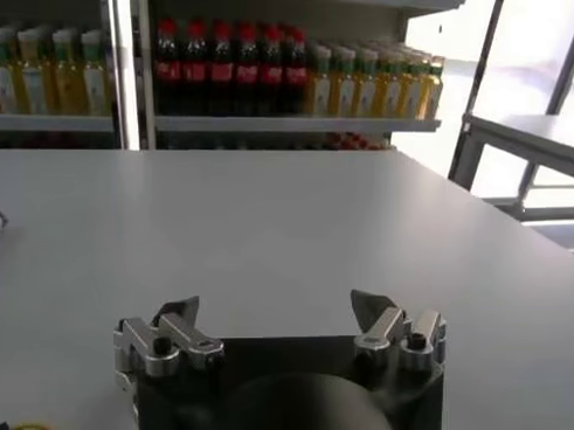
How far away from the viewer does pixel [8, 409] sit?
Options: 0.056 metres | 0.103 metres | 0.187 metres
0.187 metres
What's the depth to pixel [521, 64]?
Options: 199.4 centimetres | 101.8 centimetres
199.4 centimetres
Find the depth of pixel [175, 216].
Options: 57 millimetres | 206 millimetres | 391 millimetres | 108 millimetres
391 millimetres
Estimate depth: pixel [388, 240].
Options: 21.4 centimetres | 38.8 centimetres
38.8 centimetres
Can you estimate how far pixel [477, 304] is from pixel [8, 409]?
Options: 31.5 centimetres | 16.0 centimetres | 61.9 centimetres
31.5 centimetres
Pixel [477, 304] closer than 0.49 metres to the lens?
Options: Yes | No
Yes
